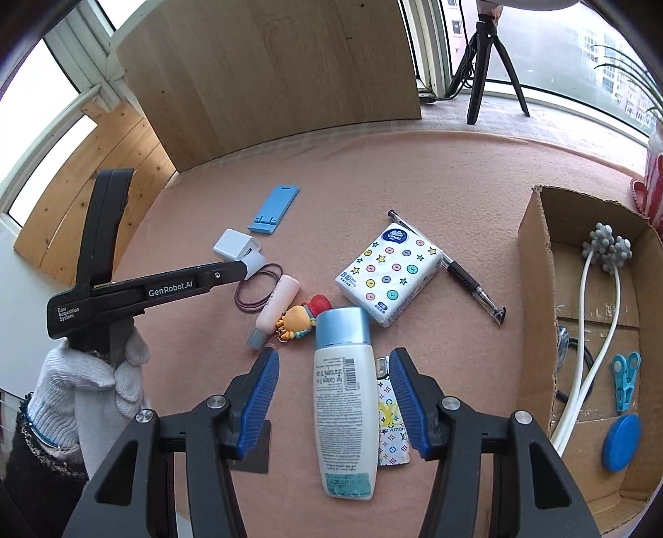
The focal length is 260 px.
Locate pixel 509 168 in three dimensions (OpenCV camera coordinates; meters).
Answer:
(0.218, -0.146, 0.233)

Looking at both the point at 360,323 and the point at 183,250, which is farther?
the point at 183,250

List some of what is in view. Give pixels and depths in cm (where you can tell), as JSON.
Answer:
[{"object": "black card", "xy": [258, 450]}, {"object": "blue cap", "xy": [621, 443]}, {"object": "cardboard box", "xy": [534, 289], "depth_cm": 14.4}, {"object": "patterned lighter", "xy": [389, 418], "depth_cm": 15.8}]

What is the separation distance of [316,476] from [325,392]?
76 mm

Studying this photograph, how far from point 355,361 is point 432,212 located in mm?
168

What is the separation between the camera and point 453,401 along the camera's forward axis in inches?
2.89

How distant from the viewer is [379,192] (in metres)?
0.269

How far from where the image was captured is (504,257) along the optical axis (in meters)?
0.193

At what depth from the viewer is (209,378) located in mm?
226

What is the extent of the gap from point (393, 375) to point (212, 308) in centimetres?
22.7

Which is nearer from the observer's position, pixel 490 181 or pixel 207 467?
pixel 207 467

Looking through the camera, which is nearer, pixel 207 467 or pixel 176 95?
pixel 207 467

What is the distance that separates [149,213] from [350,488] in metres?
0.625

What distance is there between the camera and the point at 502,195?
8.68 inches

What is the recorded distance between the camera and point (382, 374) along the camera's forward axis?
0.175 meters

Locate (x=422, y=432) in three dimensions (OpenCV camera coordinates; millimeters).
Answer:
(28, 45, 67)

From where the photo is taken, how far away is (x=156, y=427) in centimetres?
5.7

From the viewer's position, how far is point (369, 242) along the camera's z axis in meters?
0.242
